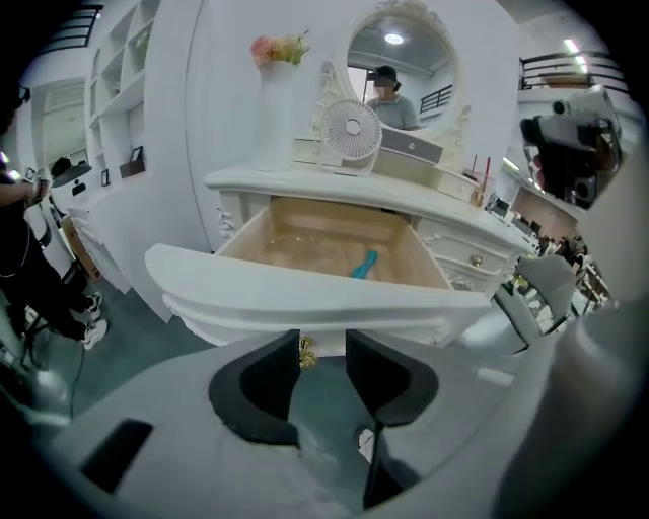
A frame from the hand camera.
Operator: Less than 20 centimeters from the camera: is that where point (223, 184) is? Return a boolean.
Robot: false
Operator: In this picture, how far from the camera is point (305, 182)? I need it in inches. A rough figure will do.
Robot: I'd say 10 inches.
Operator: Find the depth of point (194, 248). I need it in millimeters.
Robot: Roughly 883 millimeters from the viewpoint.
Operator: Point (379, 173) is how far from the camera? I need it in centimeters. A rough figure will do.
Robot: Estimated at 50 centimeters.
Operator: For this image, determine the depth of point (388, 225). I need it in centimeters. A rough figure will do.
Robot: 36 centimeters or so.
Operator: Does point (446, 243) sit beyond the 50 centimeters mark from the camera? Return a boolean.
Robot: false
